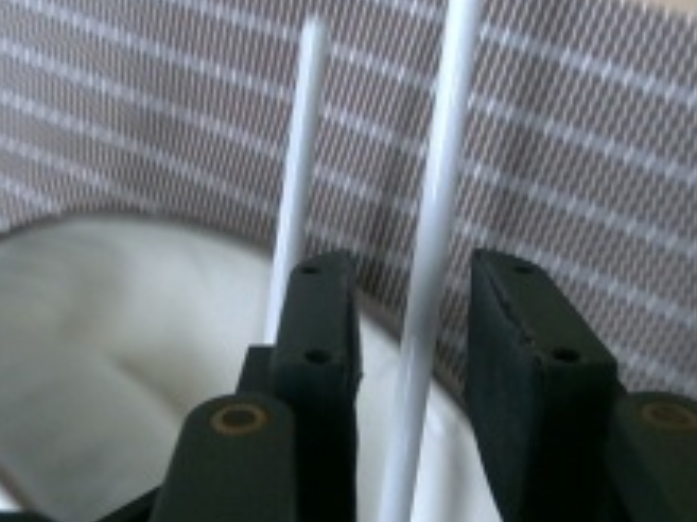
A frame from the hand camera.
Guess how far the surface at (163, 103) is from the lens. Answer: Roughly 6.5 in from the viewpoint.
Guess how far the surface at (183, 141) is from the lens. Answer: Roughly 6.5 in from the viewpoint.
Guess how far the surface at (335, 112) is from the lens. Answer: Roughly 5.8 in from the viewpoint.
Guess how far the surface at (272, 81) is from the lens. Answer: Roughly 6.0 in from the viewpoint.
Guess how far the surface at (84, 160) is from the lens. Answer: Roughly 7.1 in from the viewpoint.
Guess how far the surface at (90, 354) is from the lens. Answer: Roughly 5.9 in from the viewpoint.
